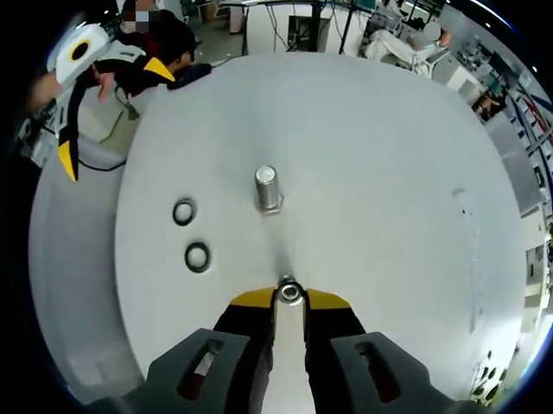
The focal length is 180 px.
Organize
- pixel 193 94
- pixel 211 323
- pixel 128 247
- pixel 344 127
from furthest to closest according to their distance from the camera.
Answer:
pixel 193 94
pixel 344 127
pixel 128 247
pixel 211 323

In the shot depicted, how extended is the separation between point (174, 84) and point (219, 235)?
35.7 centimetres

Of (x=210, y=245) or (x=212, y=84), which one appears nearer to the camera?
(x=210, y=245)

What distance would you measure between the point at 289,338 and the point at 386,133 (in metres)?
0.332

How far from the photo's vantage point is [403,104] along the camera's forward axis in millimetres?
297

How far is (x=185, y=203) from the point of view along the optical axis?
20.7 centimetres

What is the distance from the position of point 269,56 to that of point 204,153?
0.329 m

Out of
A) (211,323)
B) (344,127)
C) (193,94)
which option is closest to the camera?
(211,323)

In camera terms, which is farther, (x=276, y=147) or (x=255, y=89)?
(x=255, y=89)

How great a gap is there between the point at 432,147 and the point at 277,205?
1.086 feet

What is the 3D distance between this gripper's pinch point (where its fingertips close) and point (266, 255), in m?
0.071

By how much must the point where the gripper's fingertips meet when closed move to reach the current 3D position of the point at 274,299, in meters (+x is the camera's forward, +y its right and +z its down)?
(-0.035, -0.009, -0.013)

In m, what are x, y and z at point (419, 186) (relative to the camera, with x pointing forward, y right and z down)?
(0.227, 0.211, -0.036)

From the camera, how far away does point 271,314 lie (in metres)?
0.077

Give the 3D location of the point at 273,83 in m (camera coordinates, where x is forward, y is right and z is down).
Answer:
(0.288, -0.020, -0.242)

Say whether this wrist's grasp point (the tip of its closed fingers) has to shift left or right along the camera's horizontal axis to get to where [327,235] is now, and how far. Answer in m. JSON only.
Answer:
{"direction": "right", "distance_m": 0.044}

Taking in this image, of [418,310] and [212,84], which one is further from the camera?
[212,84]

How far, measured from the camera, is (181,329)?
157 mm

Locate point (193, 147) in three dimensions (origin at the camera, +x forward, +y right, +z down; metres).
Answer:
(0.235, -0.134, -0.093)

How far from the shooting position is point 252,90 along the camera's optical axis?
0.916 ft

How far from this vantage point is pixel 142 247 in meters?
0.185

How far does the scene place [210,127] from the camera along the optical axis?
248 mm

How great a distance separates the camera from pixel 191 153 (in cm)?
23.2

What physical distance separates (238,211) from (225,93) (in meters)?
0.237

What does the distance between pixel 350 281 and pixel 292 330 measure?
8.4 cm

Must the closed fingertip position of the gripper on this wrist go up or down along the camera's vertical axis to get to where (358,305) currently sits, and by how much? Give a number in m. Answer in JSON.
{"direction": "down", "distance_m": 0.047}

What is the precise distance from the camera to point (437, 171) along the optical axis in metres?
0.240
